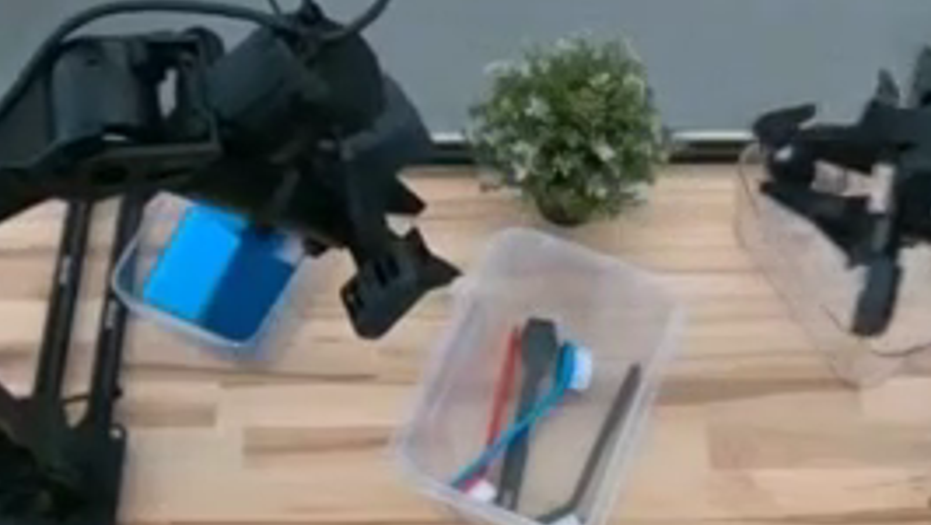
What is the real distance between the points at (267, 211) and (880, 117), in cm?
37.4
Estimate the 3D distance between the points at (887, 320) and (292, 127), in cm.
35.7
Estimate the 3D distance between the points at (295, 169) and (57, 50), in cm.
13.7
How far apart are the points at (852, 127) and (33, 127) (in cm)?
47.3
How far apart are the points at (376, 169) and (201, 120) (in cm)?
11.6
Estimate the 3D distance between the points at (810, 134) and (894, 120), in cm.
5.1
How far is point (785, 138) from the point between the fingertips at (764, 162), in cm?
2.0
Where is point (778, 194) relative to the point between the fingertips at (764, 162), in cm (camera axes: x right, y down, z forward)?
0.6, 2.2, -1.2
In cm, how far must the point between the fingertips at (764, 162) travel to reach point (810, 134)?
3.3
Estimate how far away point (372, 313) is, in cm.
64.4
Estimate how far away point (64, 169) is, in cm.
56.0
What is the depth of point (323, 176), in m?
0.639
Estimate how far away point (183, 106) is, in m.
0.572
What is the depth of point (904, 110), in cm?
69.2
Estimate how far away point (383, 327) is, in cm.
65.3
